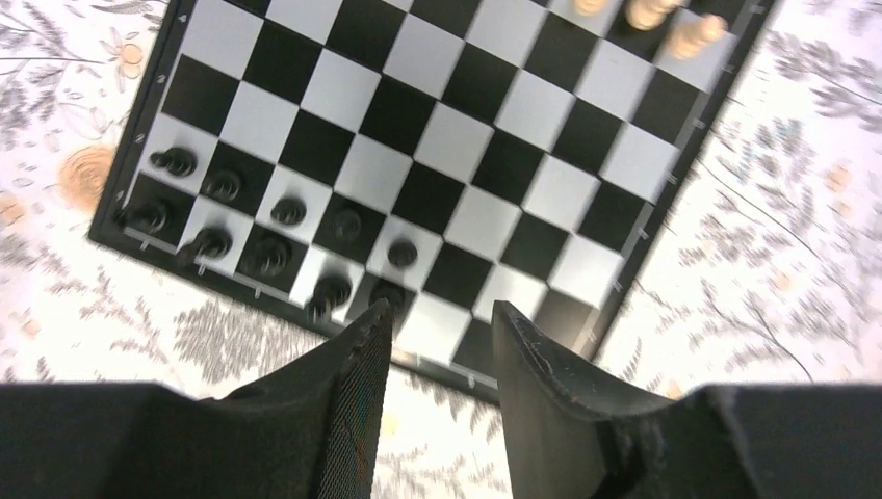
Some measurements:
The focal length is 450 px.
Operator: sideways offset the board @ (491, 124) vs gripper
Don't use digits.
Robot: Right one inch.
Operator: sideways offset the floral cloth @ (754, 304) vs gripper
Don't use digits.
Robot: Right eight inches.
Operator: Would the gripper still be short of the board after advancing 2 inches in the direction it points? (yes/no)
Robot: Yes.
